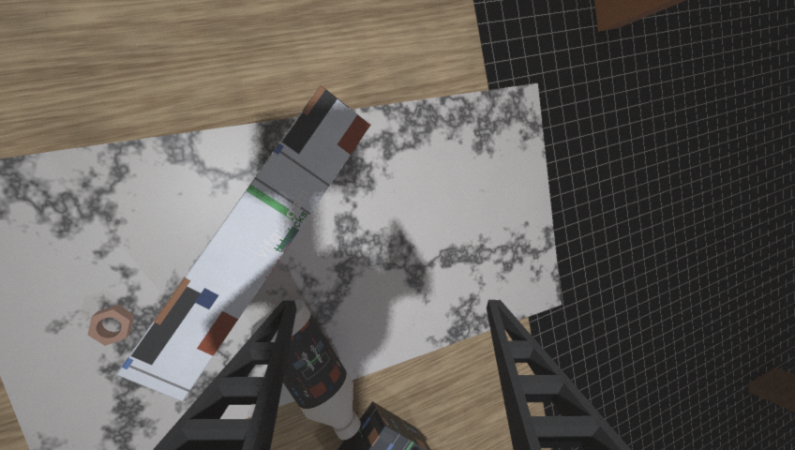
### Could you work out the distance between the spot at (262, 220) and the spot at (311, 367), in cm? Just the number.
20.2

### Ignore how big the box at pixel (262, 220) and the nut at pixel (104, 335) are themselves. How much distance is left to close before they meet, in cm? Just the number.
3.3

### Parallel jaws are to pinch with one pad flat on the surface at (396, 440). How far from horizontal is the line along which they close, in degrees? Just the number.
89

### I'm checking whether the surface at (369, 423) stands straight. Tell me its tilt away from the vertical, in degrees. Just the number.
0

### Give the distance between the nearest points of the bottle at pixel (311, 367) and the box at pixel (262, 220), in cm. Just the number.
4.0

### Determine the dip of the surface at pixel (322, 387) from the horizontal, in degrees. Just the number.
6

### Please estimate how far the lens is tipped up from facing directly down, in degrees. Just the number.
21

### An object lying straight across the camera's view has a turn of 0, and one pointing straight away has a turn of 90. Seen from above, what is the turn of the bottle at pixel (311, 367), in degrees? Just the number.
62

